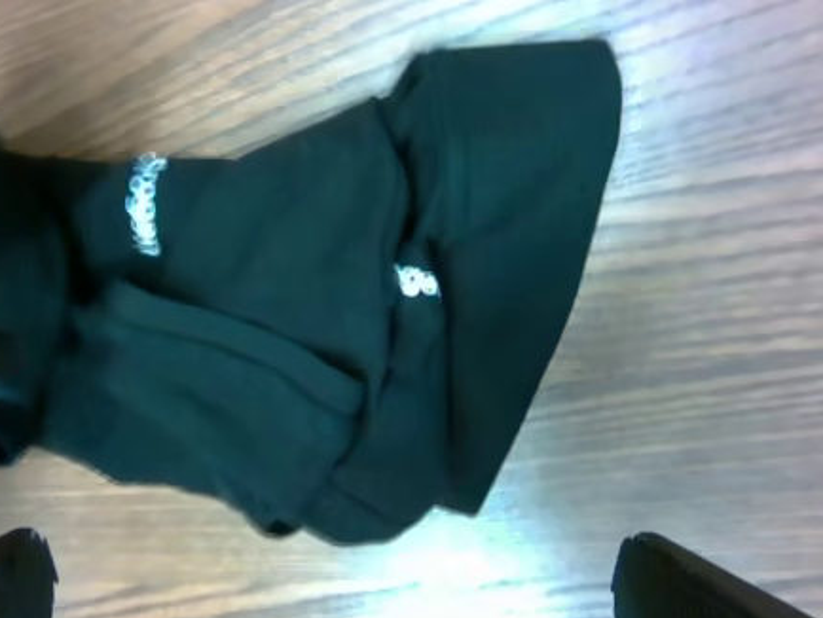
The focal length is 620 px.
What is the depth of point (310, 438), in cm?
24.4
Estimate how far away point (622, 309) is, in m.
0.248
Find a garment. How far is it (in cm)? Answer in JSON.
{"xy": [281, 311], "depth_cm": 24.5}
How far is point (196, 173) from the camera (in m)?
0.267
